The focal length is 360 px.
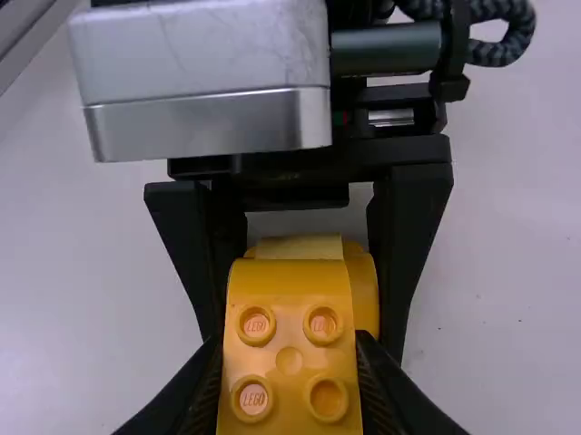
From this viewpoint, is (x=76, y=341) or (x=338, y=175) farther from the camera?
(x=76, y=341)

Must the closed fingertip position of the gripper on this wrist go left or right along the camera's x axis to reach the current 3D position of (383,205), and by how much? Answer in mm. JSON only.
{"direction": "right", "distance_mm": 28}

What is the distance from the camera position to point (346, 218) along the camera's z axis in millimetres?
186

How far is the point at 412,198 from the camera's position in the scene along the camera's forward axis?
107 mm

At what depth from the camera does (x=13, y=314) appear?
0.566 ft

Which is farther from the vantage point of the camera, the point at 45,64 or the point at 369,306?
the point at 45,64

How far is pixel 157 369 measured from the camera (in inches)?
5.92

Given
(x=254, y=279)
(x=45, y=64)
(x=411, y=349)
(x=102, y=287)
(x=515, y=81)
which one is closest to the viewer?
(x=254, y=279)

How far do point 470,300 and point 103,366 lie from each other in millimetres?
162

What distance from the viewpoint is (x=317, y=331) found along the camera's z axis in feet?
0.290

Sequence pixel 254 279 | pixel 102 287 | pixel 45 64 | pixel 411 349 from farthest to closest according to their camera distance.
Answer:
pixel 45 64 > pixel 102 287 > pixel 411 349 > pixel 254 279

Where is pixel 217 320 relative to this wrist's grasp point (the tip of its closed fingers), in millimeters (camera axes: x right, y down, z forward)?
(-27, 0, 31)

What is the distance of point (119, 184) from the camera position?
21.7cm

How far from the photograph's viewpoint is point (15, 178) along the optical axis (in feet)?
0.756

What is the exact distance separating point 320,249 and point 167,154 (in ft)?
0.190

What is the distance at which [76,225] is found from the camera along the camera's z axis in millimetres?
202

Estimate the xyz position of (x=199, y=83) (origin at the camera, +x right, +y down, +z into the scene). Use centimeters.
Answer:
(-1.6, -2.4, 6.2)

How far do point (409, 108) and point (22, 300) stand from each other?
19.9 cm

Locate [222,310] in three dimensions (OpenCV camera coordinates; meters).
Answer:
(-0.025, 0.032, 0.127)

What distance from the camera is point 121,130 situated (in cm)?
7.1

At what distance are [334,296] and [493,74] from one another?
0.236 m

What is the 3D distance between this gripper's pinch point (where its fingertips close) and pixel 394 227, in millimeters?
48

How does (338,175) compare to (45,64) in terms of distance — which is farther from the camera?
(45,64)

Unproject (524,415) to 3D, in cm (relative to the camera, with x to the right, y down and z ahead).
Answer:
(8.5, 7.1, 12.8)

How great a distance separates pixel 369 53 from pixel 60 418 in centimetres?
17.4

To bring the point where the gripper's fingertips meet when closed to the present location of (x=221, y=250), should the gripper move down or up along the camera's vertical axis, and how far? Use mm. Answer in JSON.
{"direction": "up", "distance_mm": 25}

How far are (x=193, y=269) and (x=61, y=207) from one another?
140mm
